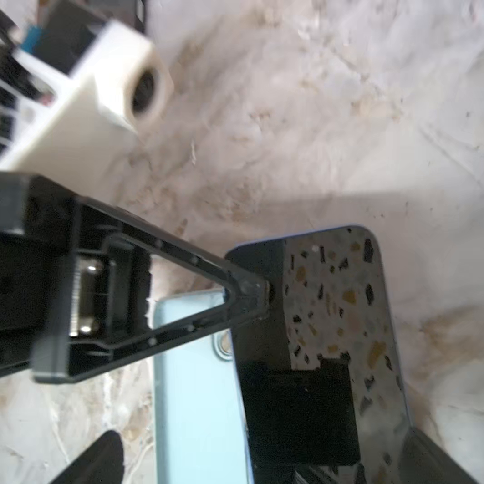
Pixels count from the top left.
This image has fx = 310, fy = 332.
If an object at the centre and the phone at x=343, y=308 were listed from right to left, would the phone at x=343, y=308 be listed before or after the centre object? before
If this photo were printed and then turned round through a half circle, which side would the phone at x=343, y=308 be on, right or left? left
